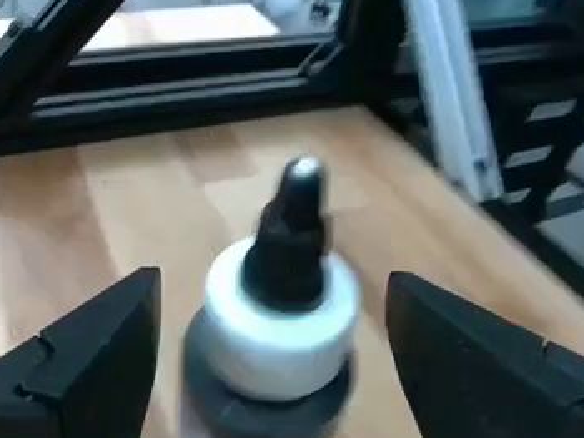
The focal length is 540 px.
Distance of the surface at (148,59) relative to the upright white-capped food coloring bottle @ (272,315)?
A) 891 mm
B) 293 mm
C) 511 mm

B

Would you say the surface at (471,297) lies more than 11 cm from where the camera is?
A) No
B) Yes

B

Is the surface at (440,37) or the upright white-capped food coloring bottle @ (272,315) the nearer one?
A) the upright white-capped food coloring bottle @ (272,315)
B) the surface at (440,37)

A

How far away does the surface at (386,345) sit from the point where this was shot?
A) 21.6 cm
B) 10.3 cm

A

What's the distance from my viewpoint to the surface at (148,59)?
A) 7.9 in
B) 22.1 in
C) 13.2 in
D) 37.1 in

C

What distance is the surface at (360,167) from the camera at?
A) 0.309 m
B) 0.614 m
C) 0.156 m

A

